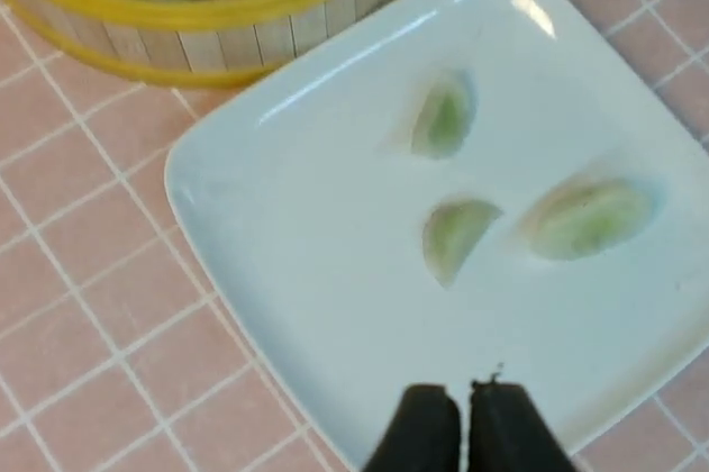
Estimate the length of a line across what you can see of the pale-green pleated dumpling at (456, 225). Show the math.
True size ~ 4.2 cm
Edge pixels: (428, 267), (476, 199)
Size in the image = sqrt((476 - 428)**2 + (267 - 199)**2) = 83 px
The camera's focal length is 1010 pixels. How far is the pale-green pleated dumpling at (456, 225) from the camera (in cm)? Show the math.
Depth = focal length * true size / size in the image = 1010 * 4.2 / 83 = 51.1 cm
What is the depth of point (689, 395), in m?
0.483
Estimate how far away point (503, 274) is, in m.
0.492
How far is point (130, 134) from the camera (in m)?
0.508
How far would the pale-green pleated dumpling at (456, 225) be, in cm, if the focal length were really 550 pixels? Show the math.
Depth = focal length * true size / size in the image = 550 * 4.2 / 83 = 27.8 cm
